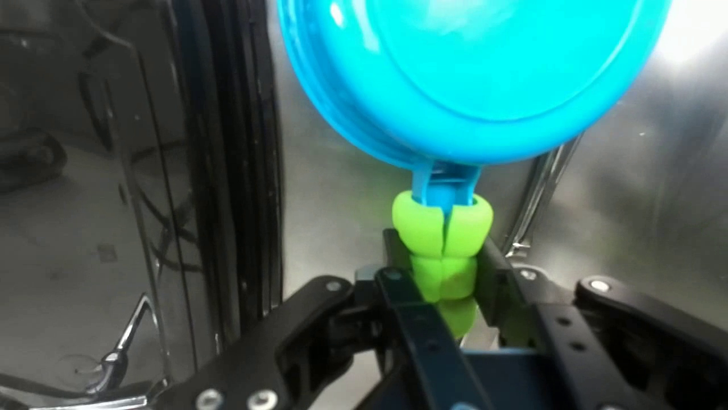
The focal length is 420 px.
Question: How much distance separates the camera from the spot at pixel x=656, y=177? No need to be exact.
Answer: Maybe 9 inches.

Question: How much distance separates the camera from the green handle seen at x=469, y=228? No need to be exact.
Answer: Maybe 6 inches.

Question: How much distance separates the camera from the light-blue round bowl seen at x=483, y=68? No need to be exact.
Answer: Maybe 4 inches.

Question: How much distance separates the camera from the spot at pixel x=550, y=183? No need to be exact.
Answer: Maybe 9 inches.

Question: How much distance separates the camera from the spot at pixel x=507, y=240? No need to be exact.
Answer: Maybe 9 inches.

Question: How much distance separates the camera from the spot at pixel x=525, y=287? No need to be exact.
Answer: Maybe 5 inches.

